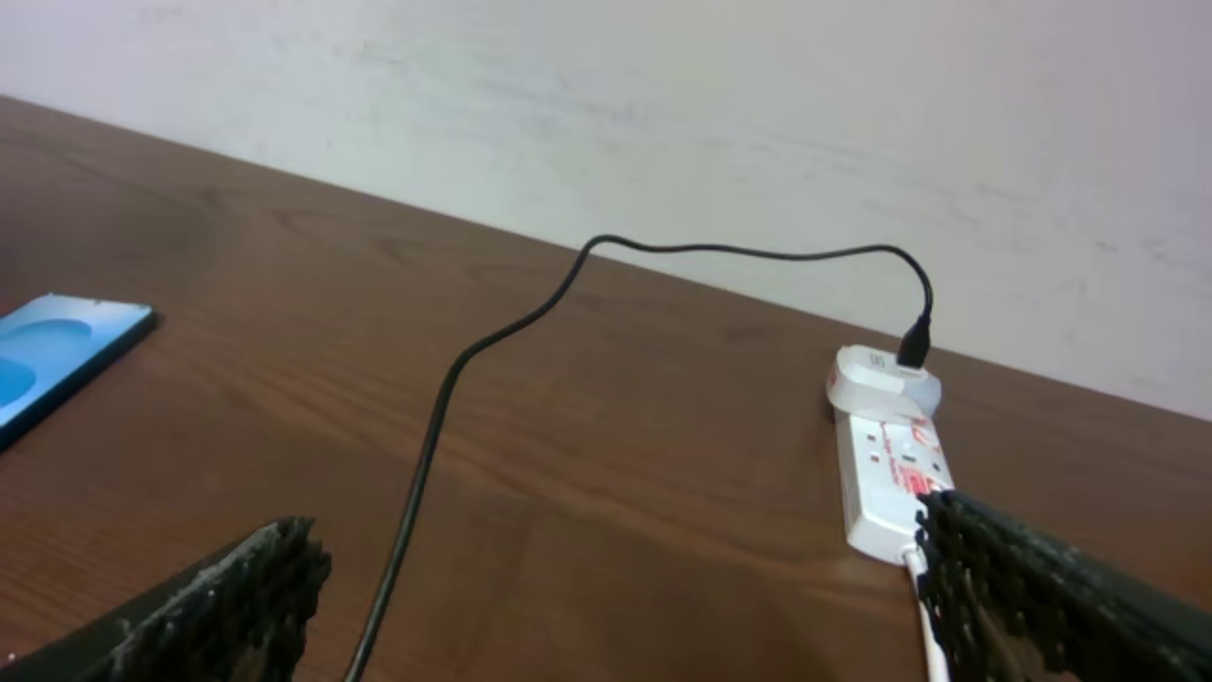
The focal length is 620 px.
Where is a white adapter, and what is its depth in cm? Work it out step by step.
Location: (885, 396)
Edges: (840, 459), (940, 447)
Size in pixels = sqrt((940 - 840)**2 + (459 - 447)**2) = 101 px
Actual size ~ 6.6 cm
Depth = focal length * actual size / size in pixels = 620 * 6.6 / 101 = 40.5 cm
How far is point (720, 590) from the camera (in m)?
0.302
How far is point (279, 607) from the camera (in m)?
0.081
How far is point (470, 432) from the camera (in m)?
0.371
